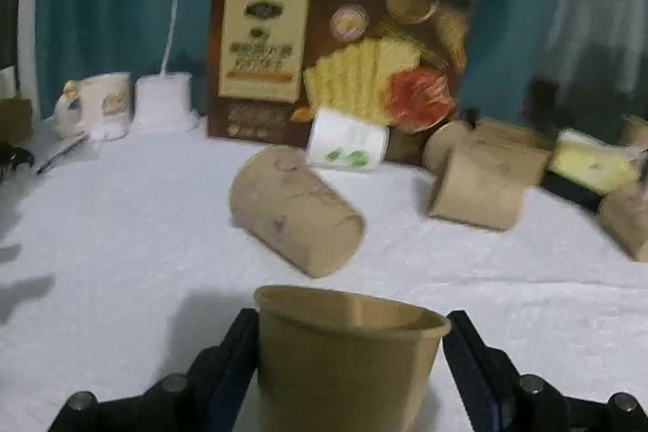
If a level laser beam moves downward across the image from its top, which of the plain brown paper cup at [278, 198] or the white desk lamp does it cross first?
The white desk lamp.
In a nearest-first ordering of the plain brown paper cup and the white desk lamp by distance from the camera, would placing the white desk lamp second be correct or wrong?
Correct.
If the plain brown paper cup and the white desk lamp were towed in a line straight toward the camera, would the plain brown paper cup be in front?
Yes.
If the arms must not cross, with one working from the image's left and the other from its right, which object goes to the right arm, the plain brown paper cup or the white desk lamp?
The plain brown paper cup.
Is the white desk lamp the wrong answer to 'which is more to the left in this image, the white desk lamp or the plain brown paper cup?'
No.
